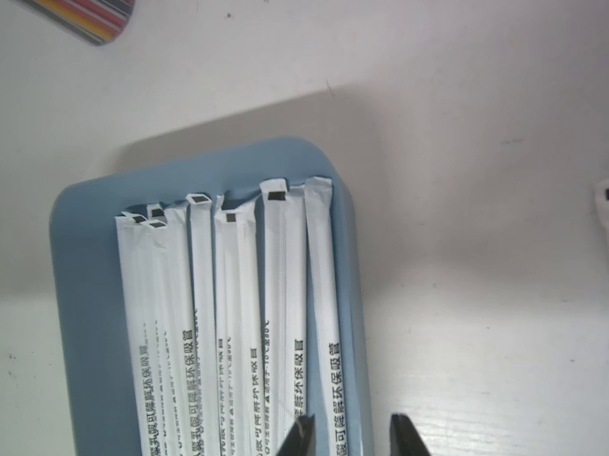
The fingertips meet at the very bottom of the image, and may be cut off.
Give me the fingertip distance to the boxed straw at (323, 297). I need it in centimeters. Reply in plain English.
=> Straight-line range from the fingertips to the boxed straw at (323, 297): 7.6 cm.
